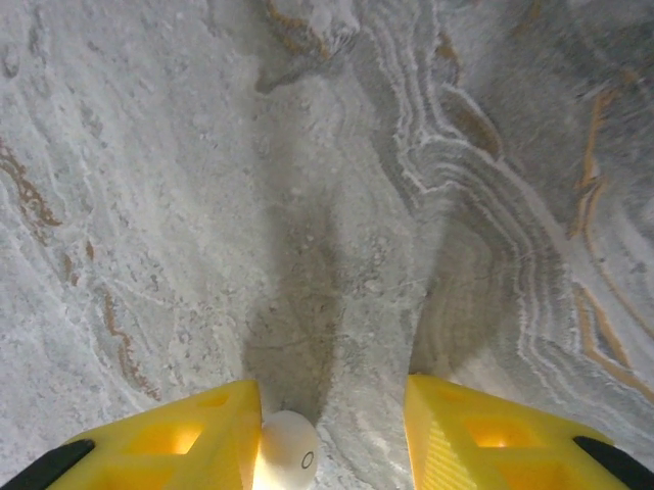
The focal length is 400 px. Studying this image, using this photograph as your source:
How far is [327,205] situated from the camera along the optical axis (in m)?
0.087

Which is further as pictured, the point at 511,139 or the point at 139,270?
the point at 139,270

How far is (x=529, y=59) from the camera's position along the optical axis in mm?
71

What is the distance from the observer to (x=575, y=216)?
3.02 inches

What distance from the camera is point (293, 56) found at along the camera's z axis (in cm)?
8.0

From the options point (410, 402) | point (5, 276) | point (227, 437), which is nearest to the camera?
point (227, 437)

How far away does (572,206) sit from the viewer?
7.6 centimetres

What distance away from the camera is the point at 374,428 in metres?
0.100

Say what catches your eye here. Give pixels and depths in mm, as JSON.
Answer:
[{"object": "tiny white rounded earbud", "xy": [290, 447], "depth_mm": 94}, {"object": "grey marble tabletop", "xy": [152, 152], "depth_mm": 92}]

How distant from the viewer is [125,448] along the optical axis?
0.205 ft

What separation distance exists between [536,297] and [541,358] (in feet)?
0.047

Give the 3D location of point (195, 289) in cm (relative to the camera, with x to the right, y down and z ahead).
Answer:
(-3.3, 1.1, 10.0)

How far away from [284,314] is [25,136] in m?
0.078

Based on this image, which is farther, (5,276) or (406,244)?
(5,276)

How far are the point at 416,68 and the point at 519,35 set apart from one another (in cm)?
1.8

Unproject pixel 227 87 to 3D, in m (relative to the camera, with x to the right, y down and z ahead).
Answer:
(-0.021, -0.034, 0.084)

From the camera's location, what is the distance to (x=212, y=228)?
0.094 metres

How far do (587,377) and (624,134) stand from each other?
50mm
